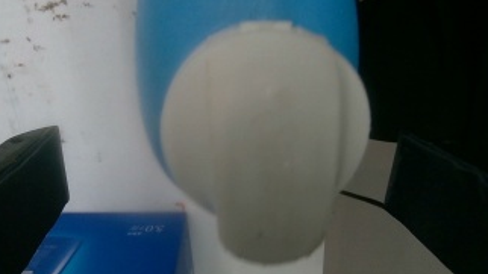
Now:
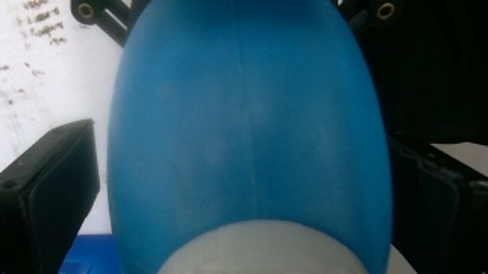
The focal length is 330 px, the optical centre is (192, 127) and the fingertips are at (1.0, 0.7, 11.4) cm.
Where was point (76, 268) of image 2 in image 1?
[65, 242]
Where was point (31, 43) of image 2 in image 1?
[33, 17]
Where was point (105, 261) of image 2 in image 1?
[95, 236]
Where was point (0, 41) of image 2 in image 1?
[3, 14]
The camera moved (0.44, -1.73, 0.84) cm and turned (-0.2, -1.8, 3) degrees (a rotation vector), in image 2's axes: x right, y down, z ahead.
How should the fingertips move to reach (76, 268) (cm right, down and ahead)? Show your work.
Match in image 1: (65, 242)
Lens distortion: small
With the camera's turn undone = (65, 242) rotated by (0.2, 1.8, -3) degrees = (83, 246)
Disparity in y = 246 - 268 = -22 px
Pixels from centre = 246 - 127 = 119 px
Depth = (focal length * move down - pixels from centre * move ahead) / disparity = (330 * (-1.73) - 119 * 0.84) / (-22) = (-570.9 - 99.96) / (-22) = -670.86 / (-22) = 30.5 cm
Right of the camera ≈ -10.8 cm
Down from the camera ≈ 13.2 cm
From the fingertips = (right, down, depth) - fingertips = (-10.8, 13.2, 30.5) - (1.0, 0.7, 11.4) = (-11.8, 12.5, 19.1) cm
Between the fingers? no
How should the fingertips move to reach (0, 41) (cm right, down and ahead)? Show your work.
Match in image 1: (3, 14)
Lens distortion: small
With the camera's turn undone = (3, 14) rotated by (0.2, 1.8, -3) degrees = (11, 24)
Disparity in y = 24 - 41 = -17 px
Pixels from centre = 24 - 127 = -103 px
Depth = (focal length * move down - pixels from centre * move ahead) / disparity = (330 * (-1.73) - (-103) * 0.84) / (-17) = (-570.9 - (-86.52)) / (-17) = -484.38 / (-17) = 28.5 cm
Right of the camera = (x - centre x) * depth / focal length = (0 - 192) * 28.5 / 330 = -16.6 cm
Down from the camera = (y - centre y) * depth / focal length = (41 - 127) * 28.5 / 330 = -7.4 cm
From the fingertips = (right, down, depth) - fingertips = (-16.6, -7.4, 28.5) - (1.0, 0.7, 11.4) = (-17.6, -8.1, 17.1) cm
Between the fingers? no
